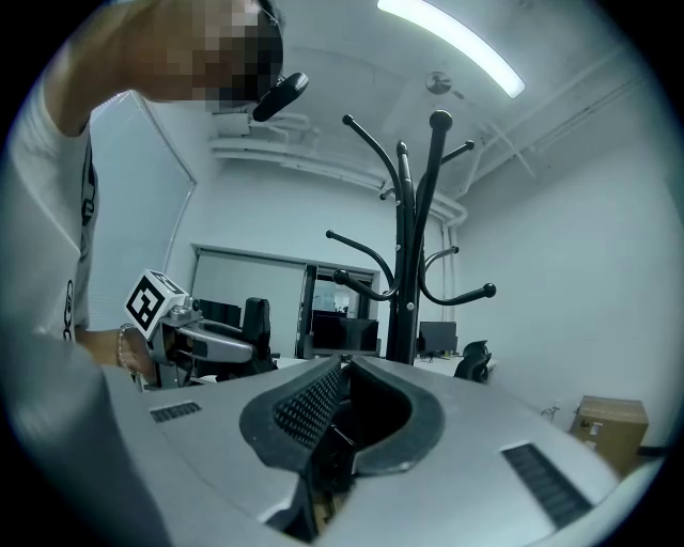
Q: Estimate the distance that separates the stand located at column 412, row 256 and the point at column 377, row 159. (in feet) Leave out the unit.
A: 8.6
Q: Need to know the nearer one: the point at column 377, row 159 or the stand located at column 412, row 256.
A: stand located at column 412, row 256
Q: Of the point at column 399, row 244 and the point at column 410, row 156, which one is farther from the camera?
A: point at column 410, row 156
